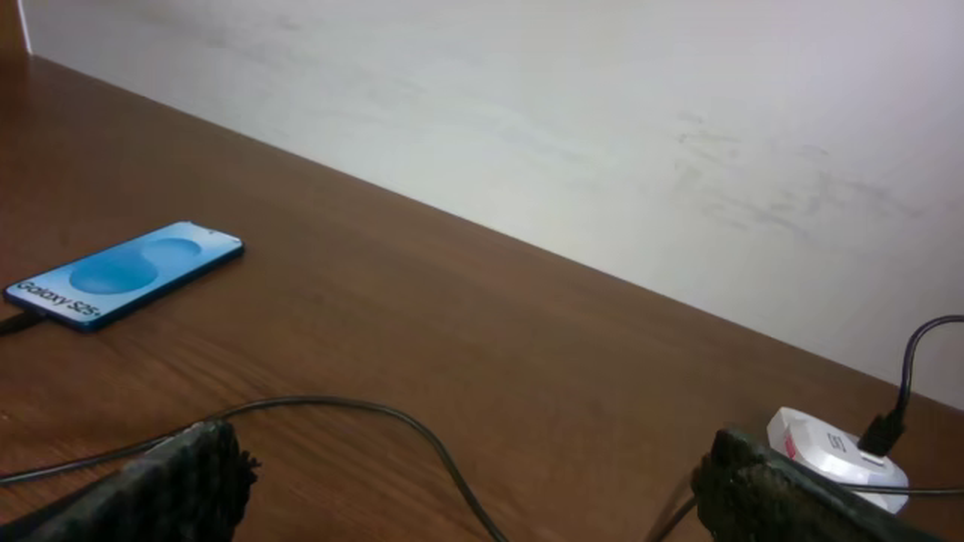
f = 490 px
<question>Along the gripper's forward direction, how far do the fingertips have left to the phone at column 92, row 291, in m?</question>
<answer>around 0.241 meters</answer>
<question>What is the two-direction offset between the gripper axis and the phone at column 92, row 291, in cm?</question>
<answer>28.3 centimeters to the left / 9.0 centimeters down</answer>
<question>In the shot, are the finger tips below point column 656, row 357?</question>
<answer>yes</answer>
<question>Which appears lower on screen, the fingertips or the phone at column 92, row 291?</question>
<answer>the fingertips</answer>
